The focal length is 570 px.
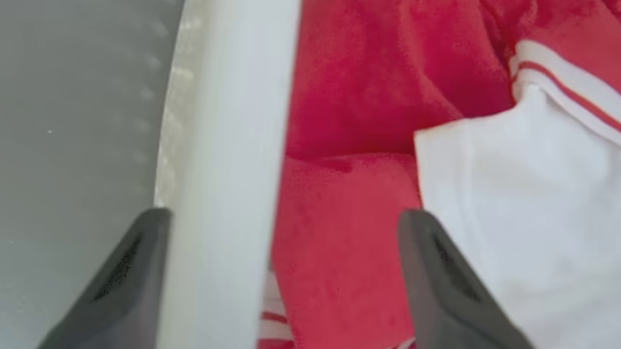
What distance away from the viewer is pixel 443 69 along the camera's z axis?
172 millimetres

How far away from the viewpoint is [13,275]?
207mm

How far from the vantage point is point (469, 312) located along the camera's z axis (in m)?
0.079

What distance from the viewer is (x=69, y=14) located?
20.6cm

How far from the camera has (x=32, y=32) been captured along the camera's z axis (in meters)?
0.203
